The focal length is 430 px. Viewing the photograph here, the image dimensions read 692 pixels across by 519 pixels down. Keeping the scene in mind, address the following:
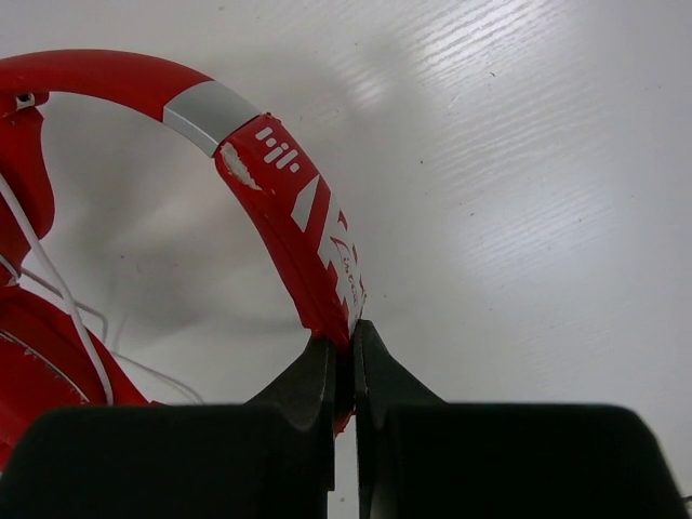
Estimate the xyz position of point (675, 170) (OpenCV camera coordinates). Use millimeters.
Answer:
(175, -51, 229)

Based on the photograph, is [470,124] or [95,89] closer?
[95,89]

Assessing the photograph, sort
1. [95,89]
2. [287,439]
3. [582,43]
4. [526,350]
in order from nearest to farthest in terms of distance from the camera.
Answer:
[287,439] → [95,89] → [582,43] → [526,350]

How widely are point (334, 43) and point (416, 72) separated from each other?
0.04m

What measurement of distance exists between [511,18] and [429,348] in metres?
0.20

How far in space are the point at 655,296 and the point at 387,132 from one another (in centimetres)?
19.3

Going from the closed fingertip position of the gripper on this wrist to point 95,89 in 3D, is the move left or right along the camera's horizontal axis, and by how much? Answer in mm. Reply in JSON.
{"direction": "left", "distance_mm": 58}

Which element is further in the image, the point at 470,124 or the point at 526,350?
the point at 526,350

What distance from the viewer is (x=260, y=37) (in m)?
0.22

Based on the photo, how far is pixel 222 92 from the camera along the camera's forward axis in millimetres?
103

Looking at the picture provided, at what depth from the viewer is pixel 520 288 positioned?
265 mm

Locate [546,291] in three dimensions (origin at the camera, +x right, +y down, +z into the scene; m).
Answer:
(0.120, 0.017, 0.264)

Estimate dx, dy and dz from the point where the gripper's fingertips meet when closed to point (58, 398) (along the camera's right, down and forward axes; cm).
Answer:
(-10.9, 2.9, 1.0)

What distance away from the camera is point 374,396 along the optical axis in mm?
79

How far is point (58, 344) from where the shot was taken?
6.47 inches

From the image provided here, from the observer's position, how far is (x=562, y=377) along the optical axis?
28.9 centimetres

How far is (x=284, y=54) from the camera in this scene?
0.732 ft

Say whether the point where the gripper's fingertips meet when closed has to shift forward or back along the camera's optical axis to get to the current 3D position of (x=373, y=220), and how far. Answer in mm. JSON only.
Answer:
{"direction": "forward", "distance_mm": 107}

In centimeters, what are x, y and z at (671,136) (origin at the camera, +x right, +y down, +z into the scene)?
(16.8, -6.8, 22.2)

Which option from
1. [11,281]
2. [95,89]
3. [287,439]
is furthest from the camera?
[11,281]

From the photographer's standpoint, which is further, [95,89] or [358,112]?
[358,112]

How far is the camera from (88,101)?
241 mm

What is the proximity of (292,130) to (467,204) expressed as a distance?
10.9cm

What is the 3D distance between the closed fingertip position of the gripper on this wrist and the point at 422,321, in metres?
0.14

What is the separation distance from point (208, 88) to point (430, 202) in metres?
0.17

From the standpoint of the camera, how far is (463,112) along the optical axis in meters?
0.23

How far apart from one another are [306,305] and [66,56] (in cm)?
8.5
